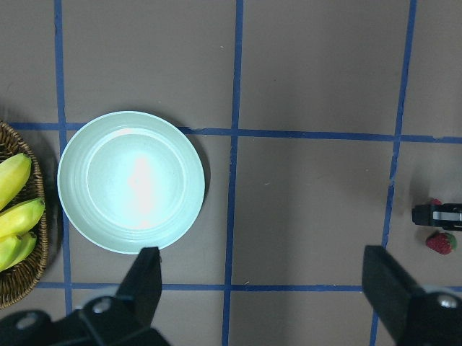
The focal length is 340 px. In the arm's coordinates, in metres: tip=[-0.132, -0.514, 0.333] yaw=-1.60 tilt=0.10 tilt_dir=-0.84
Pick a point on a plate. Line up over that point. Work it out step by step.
Plate: at (131, 181)
Where the gripper would land: (232, 168)
Gap right in the picture ~ -0.143 m
Gap up in the picture ~ -0.015 m
Picture right, in the arm's axes = (cos(yaw), sin(yaw)) = (cos(-1.60), sin(-1.60)) = (-0.029, -1.000)
Picture up, in the arm's axes = (-sin(yaw), cos(yaw)) = (1.000, -0.029)
Move = gap right * picture right + gap up * picture up = -0.143 * (-0.029, -1.000) + (-0.015) * (1.000, -0.029) = (-0.011, 0.143) m
New position = tip + move = (-0.132, -0.514) + (-0.011, 0.143) = (-0.143, -0.371) m
Length of the move = sqrt((-0.011)**2 + 0.143**2) = 0.143 m
Lined up to begin with (within 0.02 m)? 0.143 >= 0.02, so no
